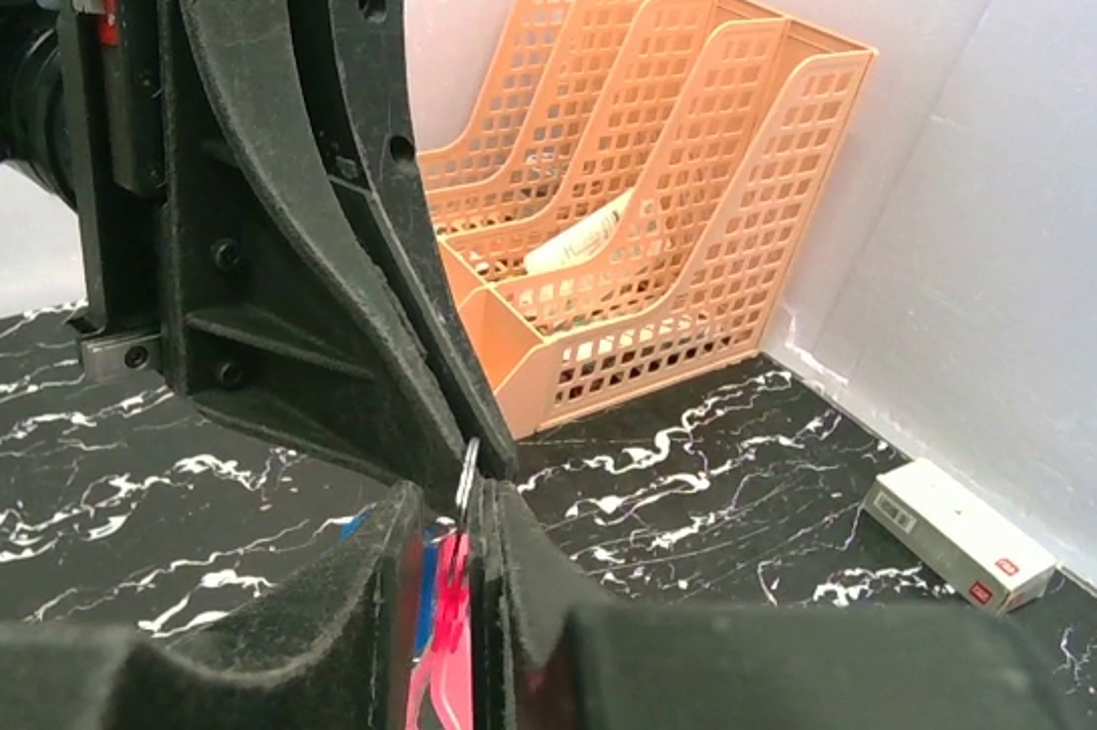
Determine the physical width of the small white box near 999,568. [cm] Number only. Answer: 6.1
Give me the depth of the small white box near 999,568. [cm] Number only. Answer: 51.6
